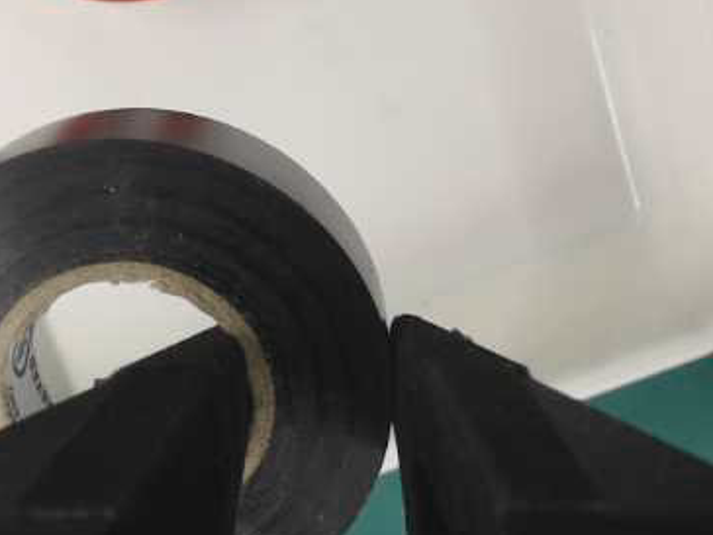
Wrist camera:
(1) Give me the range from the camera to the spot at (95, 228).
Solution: around 14.4 cm
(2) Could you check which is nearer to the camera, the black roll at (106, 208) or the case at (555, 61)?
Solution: the black roll
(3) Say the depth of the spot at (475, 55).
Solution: around 31.8 cm
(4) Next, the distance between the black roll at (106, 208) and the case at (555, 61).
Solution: around 19.9 cm
